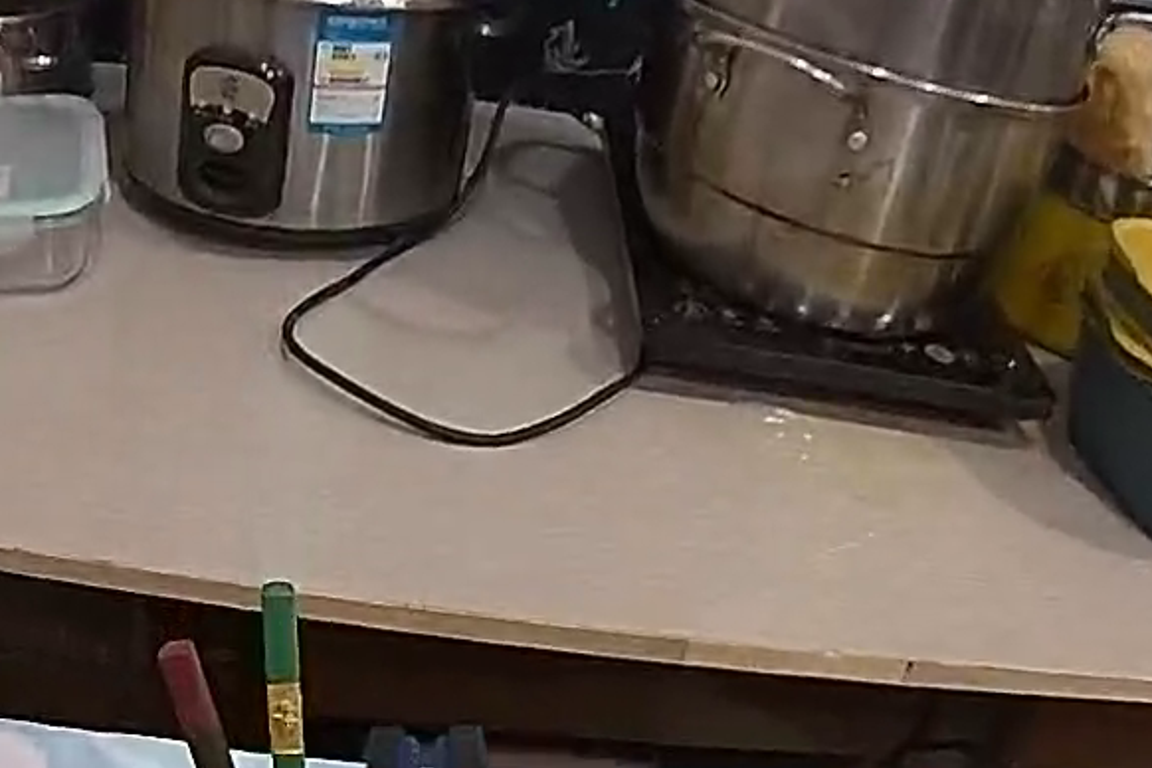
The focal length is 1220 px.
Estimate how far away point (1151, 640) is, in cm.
59.2
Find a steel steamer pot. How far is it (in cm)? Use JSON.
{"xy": [881, 32], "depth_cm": 60.4}
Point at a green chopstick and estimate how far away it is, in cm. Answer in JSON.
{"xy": [284, 725], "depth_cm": 25.9}
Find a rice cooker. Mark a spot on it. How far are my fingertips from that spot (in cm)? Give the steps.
Where the fingertips would meet: at (425, 761), depth: about 13.1 cm
Rice cooker: at (307, 52), depth: about 70.9 cm
Ahead = object depth - fingertip depth = 70.9 - 13.1 = 57.8 cm
Right of the fingertips: about -7.2 cm
Down from the fingertips: about -27.1 cm
Distance = sqrt(ahead^2 + right^2 + down^2) = sqrt(57.8^2 + (-7.2)^2 + (-27.1)^2) = 64.2 cm
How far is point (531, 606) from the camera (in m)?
0.56
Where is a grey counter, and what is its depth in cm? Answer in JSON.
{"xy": [189, 448], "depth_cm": 62.2}
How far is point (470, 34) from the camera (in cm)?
76.3
